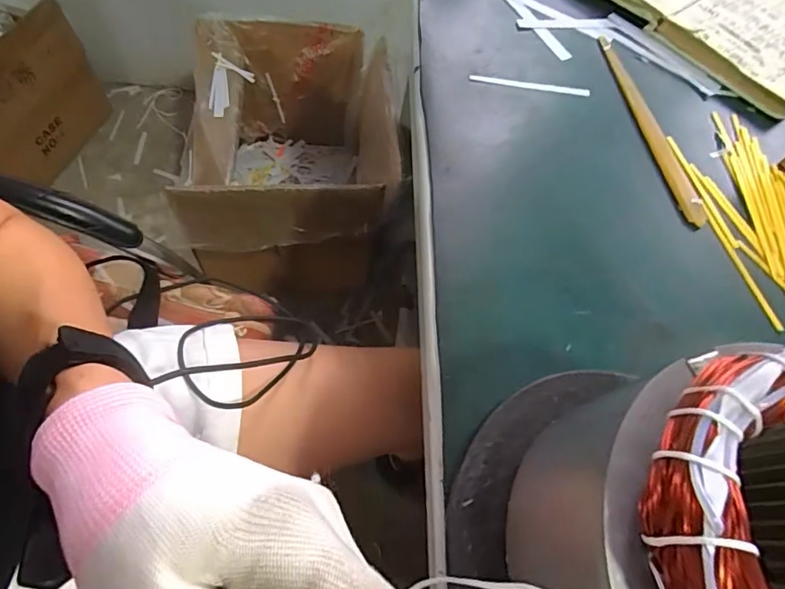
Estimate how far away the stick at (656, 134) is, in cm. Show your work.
Edge pixels: (599, 38), (702, 227)
Actual span ≈ 19.0 cm
Span in pixels = √((702 - 599)² + (227 - 38)²) = 215 px
Focal length ≈ 500 px
Depth = focal length × actual span / span in pixels = 500 × 19.0 / 215 = 44.2 cm
